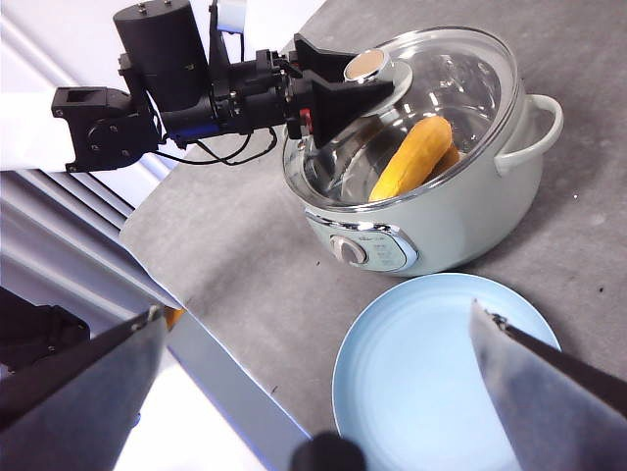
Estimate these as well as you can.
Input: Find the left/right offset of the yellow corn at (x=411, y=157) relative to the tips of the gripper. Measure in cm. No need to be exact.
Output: 10 right
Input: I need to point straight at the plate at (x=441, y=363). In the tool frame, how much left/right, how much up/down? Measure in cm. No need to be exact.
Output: 11 right / 18 down
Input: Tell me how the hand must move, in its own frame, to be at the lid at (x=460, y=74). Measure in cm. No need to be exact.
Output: 15 right / 6 up / 37 forward
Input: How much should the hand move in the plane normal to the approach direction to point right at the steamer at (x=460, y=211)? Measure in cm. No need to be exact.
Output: 12 right / 5 down
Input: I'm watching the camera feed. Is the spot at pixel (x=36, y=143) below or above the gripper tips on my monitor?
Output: above
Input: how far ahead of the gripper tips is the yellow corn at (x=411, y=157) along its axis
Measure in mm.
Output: 342
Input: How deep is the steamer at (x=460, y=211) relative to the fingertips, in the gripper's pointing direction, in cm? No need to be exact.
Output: 24
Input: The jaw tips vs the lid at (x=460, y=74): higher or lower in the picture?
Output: lower
